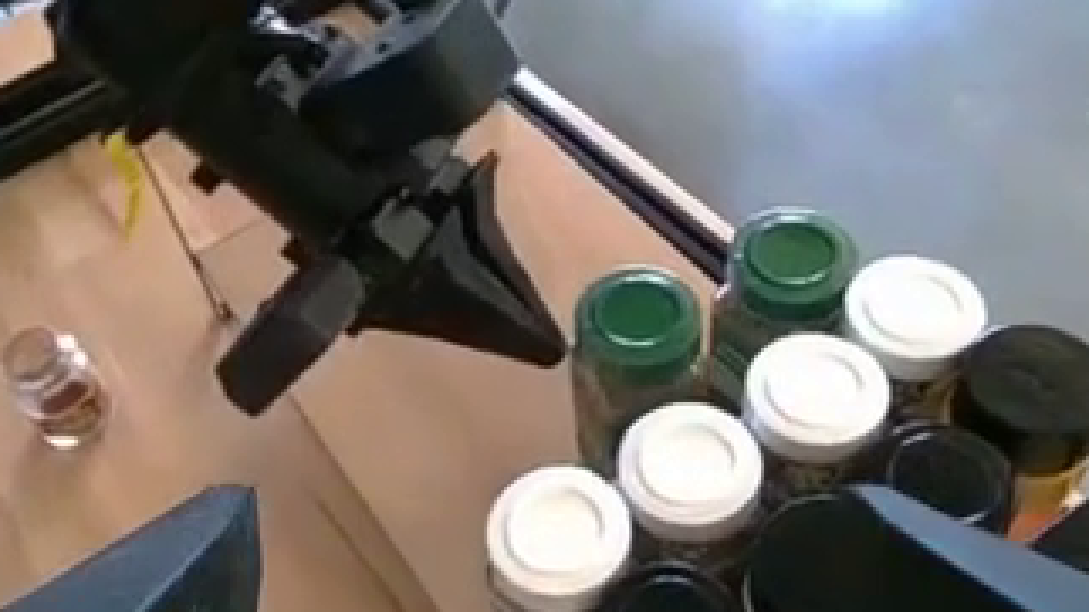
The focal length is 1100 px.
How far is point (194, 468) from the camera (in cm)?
56.1
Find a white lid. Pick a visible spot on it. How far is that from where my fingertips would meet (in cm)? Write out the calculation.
Where the fingertips would meet: pixel (557, 530), depth ≈ 10.9 cm
White lid: pixel (559, 522), depth ≈ 33.8 cm
Forward = object depth − fingertip depth = 33.8 − 10.9 = 22.9 cm
Right of the fingertips ≈ 2.3 cm
Down from the fingertips ≈ 3.7 cm
Total distance = √(forward² + right² + down²) = √(22.9² + 2.3² + 3.7²) = 23.3 cm
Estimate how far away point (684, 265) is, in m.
0.541
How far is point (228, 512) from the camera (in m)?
0.097
